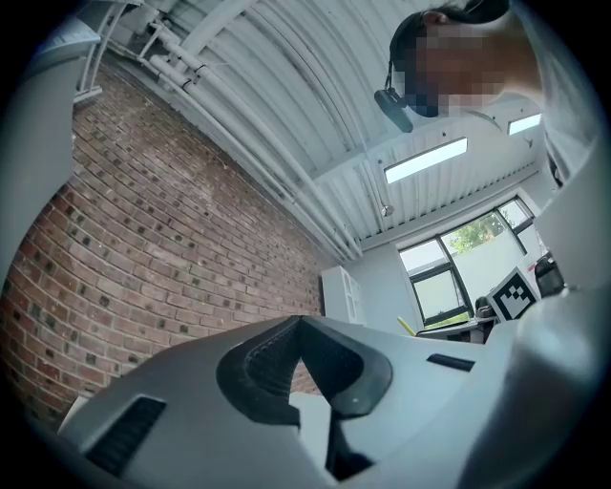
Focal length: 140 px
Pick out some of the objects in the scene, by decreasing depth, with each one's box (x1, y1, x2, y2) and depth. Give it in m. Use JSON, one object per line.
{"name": "white ceiling pipe", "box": [353, 167, 383, 230], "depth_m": 1.801}
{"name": "white cabinet", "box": [322, 266, 366, 326], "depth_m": 1.495}

